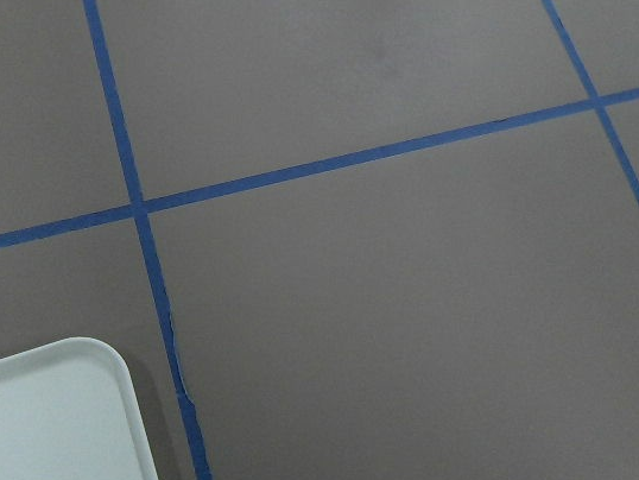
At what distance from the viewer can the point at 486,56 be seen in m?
0.489

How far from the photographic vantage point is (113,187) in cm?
40.1

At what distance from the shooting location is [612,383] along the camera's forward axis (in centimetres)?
42.5

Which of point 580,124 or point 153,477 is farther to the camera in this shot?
point 580,124

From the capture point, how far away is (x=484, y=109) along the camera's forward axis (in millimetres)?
474

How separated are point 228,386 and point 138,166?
0.572 ft

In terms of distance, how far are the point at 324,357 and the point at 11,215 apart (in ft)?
0.798

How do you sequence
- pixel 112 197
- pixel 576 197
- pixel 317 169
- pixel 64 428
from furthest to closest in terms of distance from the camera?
pixel 576 197 → pixel 317 169 → pixel 112 197 → pixel 64 428

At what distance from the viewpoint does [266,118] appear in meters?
0.437

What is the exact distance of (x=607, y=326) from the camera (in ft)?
1.436

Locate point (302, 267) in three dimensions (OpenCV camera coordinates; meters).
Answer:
(-0.013, 0.021, 0.409)

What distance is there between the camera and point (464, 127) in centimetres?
46.6

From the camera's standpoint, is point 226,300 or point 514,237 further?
point 514,237

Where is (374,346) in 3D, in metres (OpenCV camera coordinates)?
(0.040, 0.077, 0.402)

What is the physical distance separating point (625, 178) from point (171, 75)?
38.8 centimetres

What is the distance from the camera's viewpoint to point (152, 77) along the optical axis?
0.430 m

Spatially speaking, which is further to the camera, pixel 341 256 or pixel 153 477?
pixel 341 256

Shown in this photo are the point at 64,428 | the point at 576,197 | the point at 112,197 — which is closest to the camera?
the point at 64,428

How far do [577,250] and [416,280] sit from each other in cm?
14.0

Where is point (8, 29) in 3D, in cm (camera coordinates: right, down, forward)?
(-24.2, -16.4, 42.0)

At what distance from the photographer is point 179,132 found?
0.421 meters

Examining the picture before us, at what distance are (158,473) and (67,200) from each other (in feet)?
0.655

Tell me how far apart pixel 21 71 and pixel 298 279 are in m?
0.264
